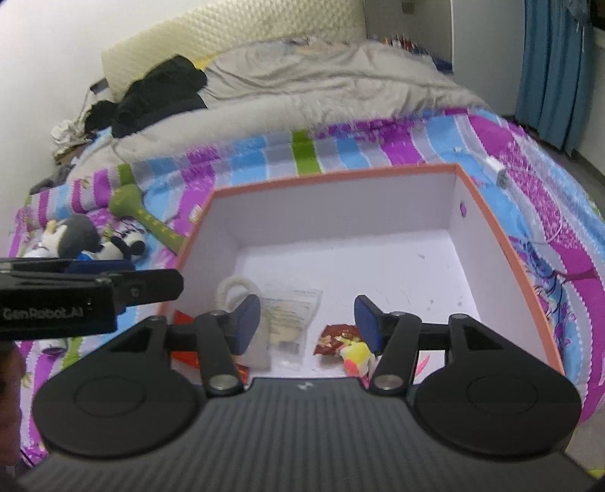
Checking: how far is pixel <216, 83> from my camera right now? No need to be exact. Tell me briefly.
Maybe 36 inches.
Looking at this photo, what's the depth of pixel <340, 56>? No need to be exact. Answer in a sentence.
I'd estimate 36 inches.
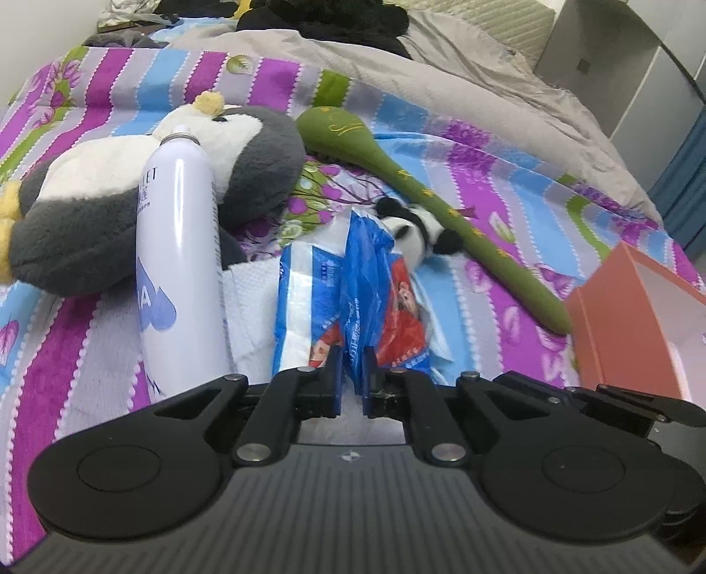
Checking: how far is pixel <476, 358> from my camera right now? No need to be exact. Tell me briefly.
Maybe 11 inches.
Looking at this photo, what's the depth of pixel <460, 357>? No need to be exact. Answer in a sentence.
I'd estimate 11 inches.
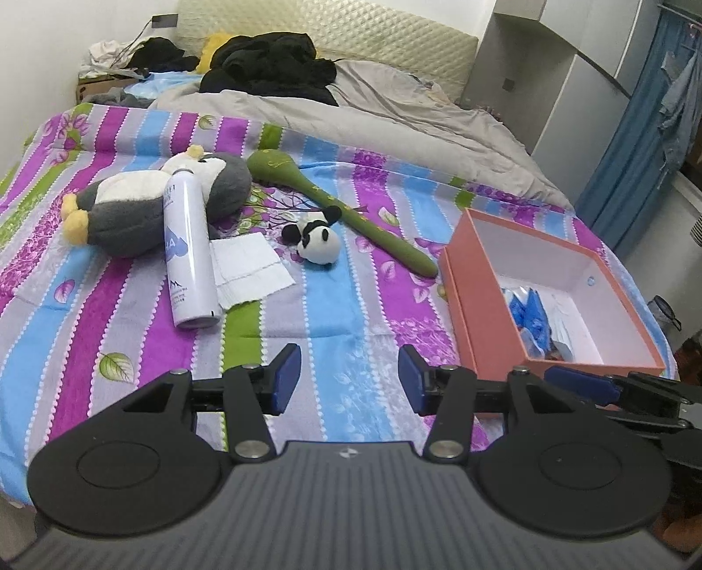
Checking: how far is pixel <352, 432> from my camera right now? No need to be exact. Tell me briefly.
Maybe 12 inches.
Looking at this photo, what's the depth of pixel <593, 219>? No need to be exact. Answer in a sentence.
I'd estimate 79 inches.
